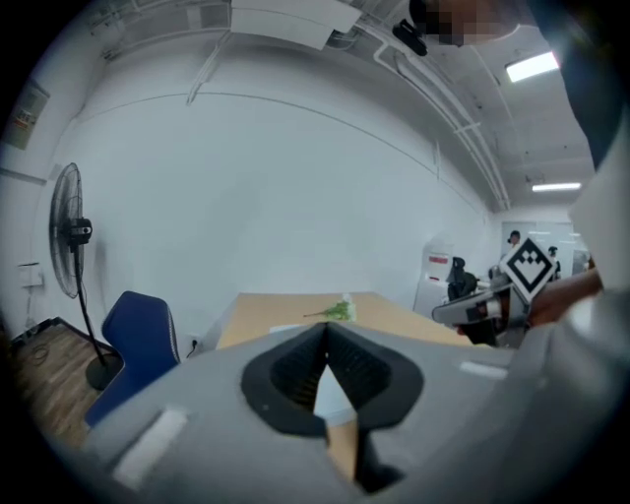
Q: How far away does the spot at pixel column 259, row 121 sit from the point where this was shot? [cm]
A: 75.8 cm
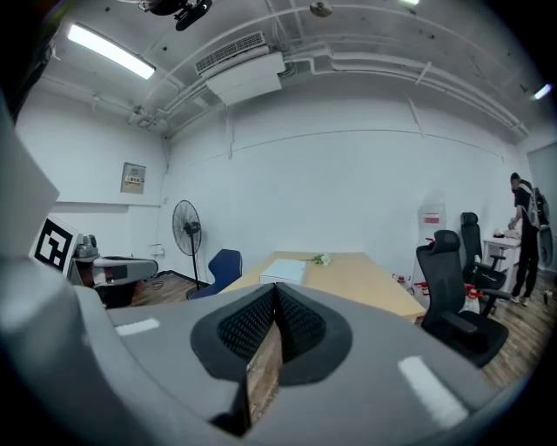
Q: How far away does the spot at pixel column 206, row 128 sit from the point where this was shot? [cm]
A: 185.3 cm
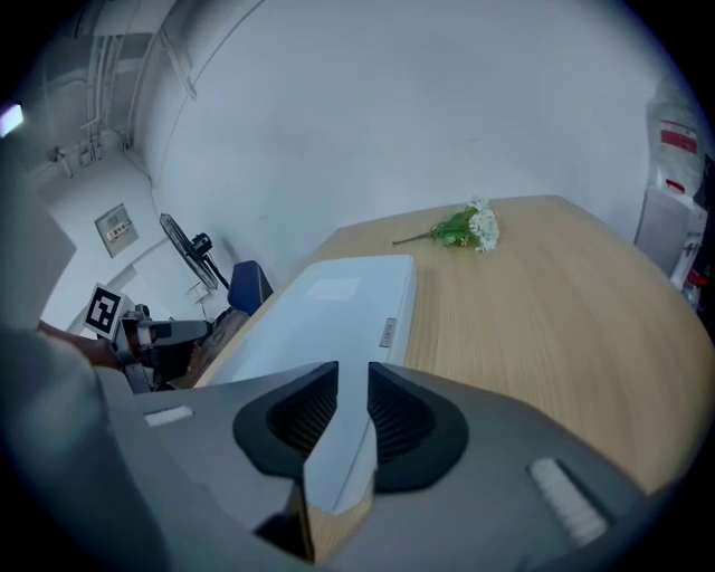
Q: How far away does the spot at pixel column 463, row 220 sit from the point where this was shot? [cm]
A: 31.9 cm
